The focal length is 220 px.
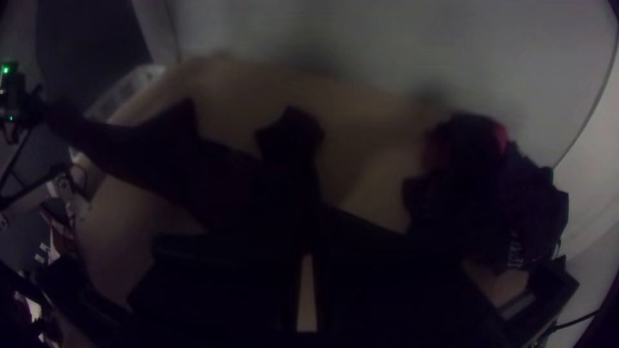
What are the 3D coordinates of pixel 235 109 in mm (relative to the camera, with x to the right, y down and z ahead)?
(-185, -95, 518)

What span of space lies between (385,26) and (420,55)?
12.6 centimetres

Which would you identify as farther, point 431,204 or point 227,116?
point 227,116

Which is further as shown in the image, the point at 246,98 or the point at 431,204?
the point at 246,98

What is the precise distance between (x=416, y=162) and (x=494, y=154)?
6.21 inches

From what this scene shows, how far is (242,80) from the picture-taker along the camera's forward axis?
0.607 meters

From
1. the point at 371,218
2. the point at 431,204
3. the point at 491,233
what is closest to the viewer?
the point at 491,233

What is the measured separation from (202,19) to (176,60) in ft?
1.729

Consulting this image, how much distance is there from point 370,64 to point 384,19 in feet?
0.507

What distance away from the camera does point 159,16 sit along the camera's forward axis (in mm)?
931

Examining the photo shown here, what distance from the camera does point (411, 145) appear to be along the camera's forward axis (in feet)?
1.342

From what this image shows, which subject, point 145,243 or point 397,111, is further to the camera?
point 397,111

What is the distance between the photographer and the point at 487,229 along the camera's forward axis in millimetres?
204

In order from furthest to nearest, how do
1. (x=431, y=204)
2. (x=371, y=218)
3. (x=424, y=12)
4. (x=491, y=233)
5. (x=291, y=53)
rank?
(x=291, y=53), (x=424, y=12), (x=371, y=218), (x=431, y=204), (x=491, y=233)

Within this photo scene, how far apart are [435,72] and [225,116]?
57.1cm

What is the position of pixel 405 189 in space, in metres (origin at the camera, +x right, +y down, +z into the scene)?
(0.159, 0.070, 0.339)

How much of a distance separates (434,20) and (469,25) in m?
0.095

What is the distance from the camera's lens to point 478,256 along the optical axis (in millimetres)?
208

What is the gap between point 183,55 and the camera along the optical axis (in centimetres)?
108.0

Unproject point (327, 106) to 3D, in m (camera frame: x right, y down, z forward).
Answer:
(0.040, -0.094, 0.500)

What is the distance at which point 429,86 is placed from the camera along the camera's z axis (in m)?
0.562

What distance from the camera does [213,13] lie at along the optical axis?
29.65 inches

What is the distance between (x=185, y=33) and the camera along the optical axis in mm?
932
